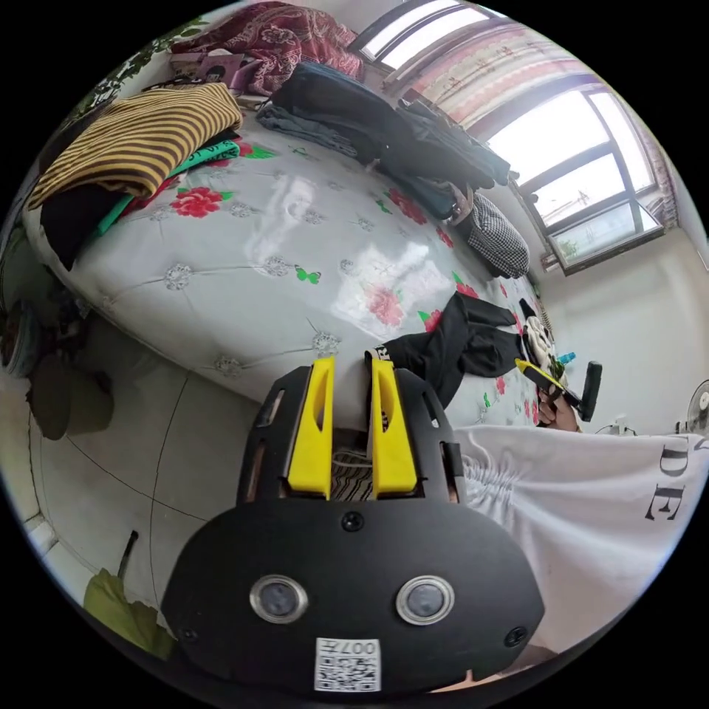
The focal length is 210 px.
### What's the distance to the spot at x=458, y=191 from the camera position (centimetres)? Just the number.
44.2

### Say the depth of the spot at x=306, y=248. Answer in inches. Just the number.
10.0

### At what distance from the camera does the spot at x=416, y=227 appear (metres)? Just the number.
0.449

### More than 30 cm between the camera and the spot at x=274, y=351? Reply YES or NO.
NO

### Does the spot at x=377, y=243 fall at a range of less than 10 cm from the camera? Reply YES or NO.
NO

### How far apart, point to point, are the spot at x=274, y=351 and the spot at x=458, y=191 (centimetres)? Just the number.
65.6

